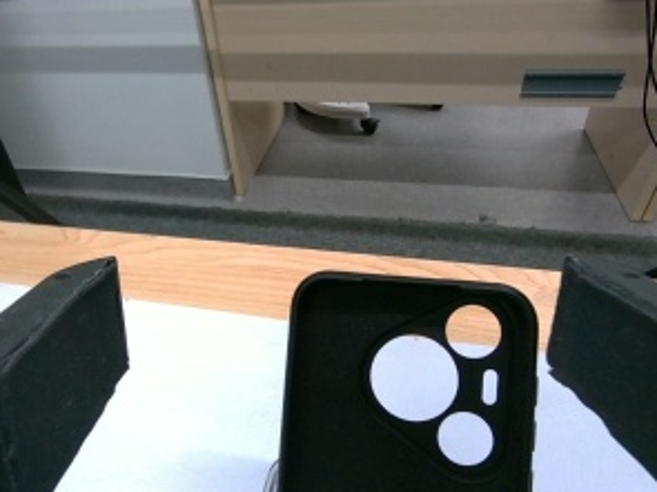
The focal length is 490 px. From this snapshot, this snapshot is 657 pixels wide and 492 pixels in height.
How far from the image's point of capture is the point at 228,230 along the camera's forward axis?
57.81 inches

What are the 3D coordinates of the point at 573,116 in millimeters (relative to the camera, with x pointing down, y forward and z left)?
(-506, 1957, -954)

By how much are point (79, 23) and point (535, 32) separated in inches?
45.53

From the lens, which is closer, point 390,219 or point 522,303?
point 522,303

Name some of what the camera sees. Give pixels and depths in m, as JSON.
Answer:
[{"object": "upright phone case", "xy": [408, 399], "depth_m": 0.270}]

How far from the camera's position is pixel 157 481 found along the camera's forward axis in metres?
0.236

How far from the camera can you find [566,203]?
1.509 meters

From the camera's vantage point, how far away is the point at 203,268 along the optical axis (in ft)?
1.258

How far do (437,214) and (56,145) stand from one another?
4.093ft

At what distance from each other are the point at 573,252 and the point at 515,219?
0.188 meters

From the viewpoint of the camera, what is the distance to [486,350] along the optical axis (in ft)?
0.972

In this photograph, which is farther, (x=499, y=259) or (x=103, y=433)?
(x=499, y=259)

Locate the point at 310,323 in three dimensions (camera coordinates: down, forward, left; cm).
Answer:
(2.7, 16.6, 0.6)

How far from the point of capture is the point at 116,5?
1211 mm

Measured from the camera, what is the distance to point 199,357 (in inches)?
11.65

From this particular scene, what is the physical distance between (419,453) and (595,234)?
1.422 meters

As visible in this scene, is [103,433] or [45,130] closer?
[103,433]

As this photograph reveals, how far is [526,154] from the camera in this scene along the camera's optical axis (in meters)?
1.741
